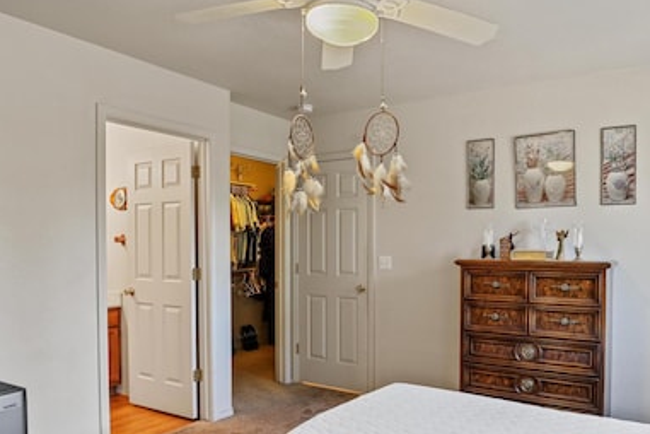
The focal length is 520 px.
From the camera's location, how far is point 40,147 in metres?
3.02

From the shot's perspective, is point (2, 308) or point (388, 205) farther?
point (388, 205)

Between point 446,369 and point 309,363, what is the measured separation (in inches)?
56.7

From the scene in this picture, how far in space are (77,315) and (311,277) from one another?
222 cm

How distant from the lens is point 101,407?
127 inches

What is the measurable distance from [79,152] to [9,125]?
14.6 inches

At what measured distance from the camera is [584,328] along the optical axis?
9.86ft

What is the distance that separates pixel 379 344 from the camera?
4.41 metres

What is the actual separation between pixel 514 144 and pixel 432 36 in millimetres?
1253

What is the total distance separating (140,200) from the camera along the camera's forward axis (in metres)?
4.36

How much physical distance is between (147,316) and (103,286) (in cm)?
108

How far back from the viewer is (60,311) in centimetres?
307

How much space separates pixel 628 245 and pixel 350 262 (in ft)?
7.47

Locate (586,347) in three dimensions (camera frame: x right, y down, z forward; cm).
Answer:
(160, 80, 299)

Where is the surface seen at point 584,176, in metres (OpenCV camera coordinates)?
(1.81, -0.28, 3.47)

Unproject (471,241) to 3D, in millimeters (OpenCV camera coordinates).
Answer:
(1151, 197, 3944)

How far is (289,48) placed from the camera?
3.17 meters

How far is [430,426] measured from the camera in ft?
6.40

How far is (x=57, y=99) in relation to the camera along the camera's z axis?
122 inches

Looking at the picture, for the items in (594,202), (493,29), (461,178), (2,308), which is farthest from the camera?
(461,178)

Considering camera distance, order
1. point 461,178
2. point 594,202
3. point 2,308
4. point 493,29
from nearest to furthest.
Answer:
point 493,29 < point 2,308 < point 594,202 < point 461,178

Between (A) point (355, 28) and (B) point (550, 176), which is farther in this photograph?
(B) point (550, 176)

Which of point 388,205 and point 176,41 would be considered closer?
point 176,41
